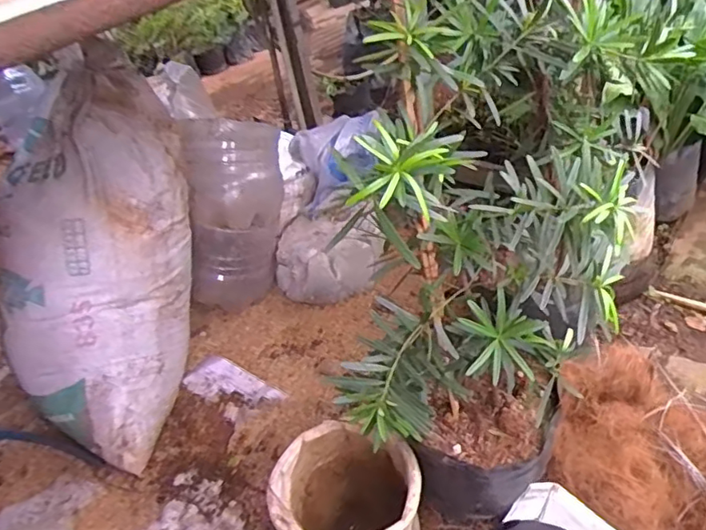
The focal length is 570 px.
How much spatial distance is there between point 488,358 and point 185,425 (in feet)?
2.415

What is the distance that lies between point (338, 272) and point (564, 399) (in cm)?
64.1

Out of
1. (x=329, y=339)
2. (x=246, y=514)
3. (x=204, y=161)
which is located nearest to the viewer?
(x=246, y=514)

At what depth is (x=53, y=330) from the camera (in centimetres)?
106.5

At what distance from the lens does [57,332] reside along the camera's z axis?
1066mm

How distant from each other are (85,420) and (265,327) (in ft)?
1.397

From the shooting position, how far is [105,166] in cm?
104.2

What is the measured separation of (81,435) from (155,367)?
170 millimetres

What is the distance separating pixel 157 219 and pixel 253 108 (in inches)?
56.71

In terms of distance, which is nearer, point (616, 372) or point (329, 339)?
point (616, 372)

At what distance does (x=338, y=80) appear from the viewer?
2.090 meters

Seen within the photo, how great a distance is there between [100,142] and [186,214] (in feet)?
0.698

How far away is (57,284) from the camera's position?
1.030 metres

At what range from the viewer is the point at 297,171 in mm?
1539

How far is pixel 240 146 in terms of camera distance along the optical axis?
1243mm

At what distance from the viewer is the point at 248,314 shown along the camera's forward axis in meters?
1.412

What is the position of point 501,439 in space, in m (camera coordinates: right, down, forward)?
(0.210, 0.246, 0.786)

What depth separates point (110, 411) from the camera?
1.086 metres

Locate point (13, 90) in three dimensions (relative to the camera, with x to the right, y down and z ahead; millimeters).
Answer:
(-1181, -611, 2067)

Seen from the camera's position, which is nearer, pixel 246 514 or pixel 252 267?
pixel 246 514

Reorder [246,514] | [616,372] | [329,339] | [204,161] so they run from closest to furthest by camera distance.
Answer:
1. [616,372]
2. [246,514]
3. [204,161]
4. [329,339]

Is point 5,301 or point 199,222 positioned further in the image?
point 199,222

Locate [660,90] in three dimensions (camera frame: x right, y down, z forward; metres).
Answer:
(0.659, -0.374, 1.174)
